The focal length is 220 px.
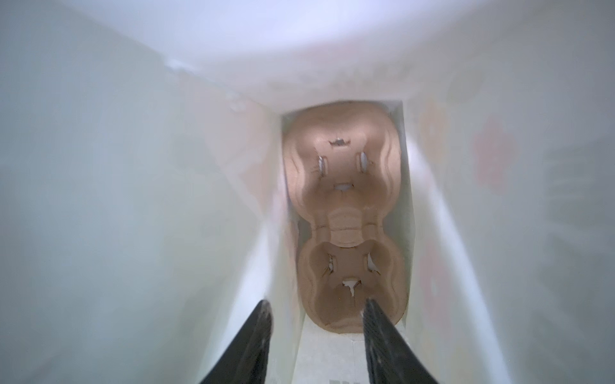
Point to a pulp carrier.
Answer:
(346, 213)

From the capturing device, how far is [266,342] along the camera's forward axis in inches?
3.30

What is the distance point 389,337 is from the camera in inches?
3.02

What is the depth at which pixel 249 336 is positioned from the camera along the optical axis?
0.07 metres

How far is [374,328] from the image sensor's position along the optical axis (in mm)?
85
